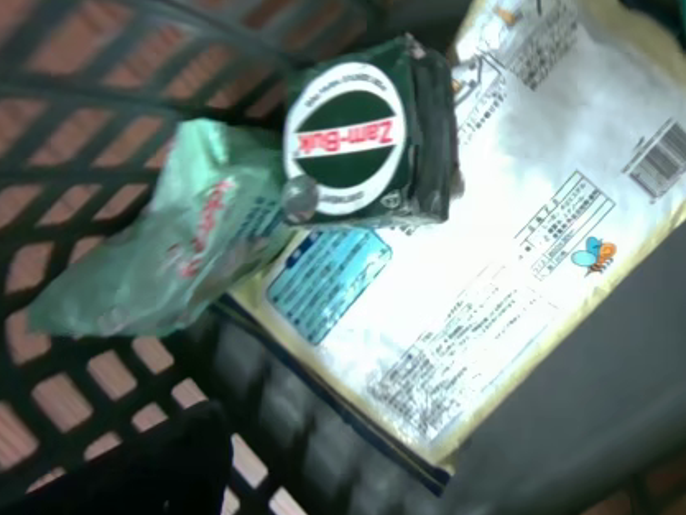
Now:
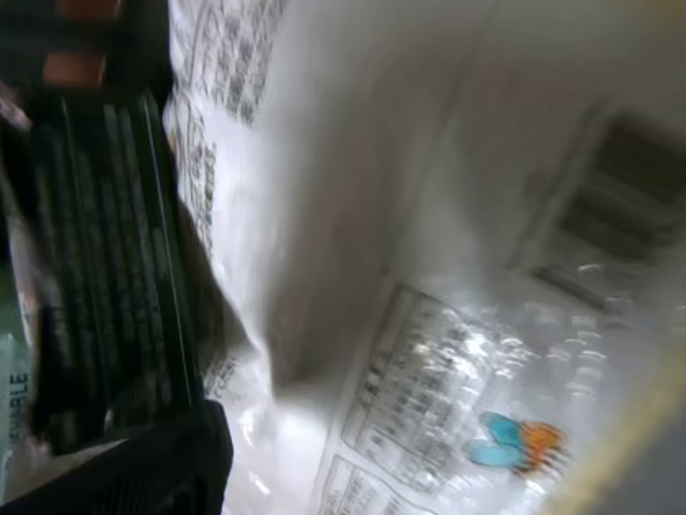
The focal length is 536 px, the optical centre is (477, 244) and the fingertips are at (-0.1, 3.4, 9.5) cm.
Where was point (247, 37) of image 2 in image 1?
[545, 57]
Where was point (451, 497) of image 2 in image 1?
[551, 283]
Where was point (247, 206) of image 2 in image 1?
[510, 124]
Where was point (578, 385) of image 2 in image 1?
[632, 228]
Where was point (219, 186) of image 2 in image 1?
[497, 112]
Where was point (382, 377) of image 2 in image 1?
[548, 214]
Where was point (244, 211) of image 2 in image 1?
[507, 126]
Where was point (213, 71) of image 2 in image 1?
[521, 64]
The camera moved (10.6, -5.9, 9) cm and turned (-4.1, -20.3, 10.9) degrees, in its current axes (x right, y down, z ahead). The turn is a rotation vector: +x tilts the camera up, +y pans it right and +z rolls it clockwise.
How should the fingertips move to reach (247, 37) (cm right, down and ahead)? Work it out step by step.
In image 1: (545, 57)
Lens distortion: small
Without the rotation = (545, 57) rotated by (4.1, 20.3, -10.9) degrees = (712, -41)
Shift in x = 712 - 247 = 465 px
Pixels from centre = 712 - 477 = 235 px
Depth = (focal length * move right - pixels from centre * move ahead) / shift = (536 * 10.6 - 235 * 9) / 465 = (5681.6 - 2115) / 465 = 3566.6 / 465 = 7.7 cm
Right of the camera = (x - centre x) * depth / focal length = (247 - 477) * 7.7 / 536 = -3.3 cm
Down from the camera = (y - centre y) * depth / focal length = (37 - 244) * 7.7 / 536 = -3.0 cm
Offset = (right, down, depth) - fingertips = (-3.3, -3.0, 7.7) - (-0.1, 3.4, 9.5) = (-3.2, -6.4, -1.8) cm
Would the fingertips close on that exact spot? no
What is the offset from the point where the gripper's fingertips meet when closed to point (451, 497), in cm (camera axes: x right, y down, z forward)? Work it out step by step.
In image 1: (551, 283)
Lens distortion: small
Without the rotation = (551, 283) rotated by (4.1, 20.3, -10.9) degrees = (766, 211)
Shift in x = 766 - 451 = 315 px
Pixels from centre = 766 - 477 = 289 px
Depth = (focal length * move right - pixels from centre * move ahead) / shift = (536 * 10.6 - 289 * 9) / 315 = (5681.6 - 2601) / 315 = 3080.6 / 315 = 9.8 cm
Right of the camera = (x - centre x) * depth / focal length = (451 - 477) * 9.8 / 536 = -0.5 cm
Down from the camera = (y - centre y) * depth / focal length = (497 - 244) * 9.8 / 536 = 4.6 cm
Offset = (right, down, depth) - fingertips = (-0.5, 4.6, 9.8) - (-0.1, 3.4, 9.5) = (-0.4, 1.2, 0.3) cm
Would the fingertips close on that exact spot? maybe
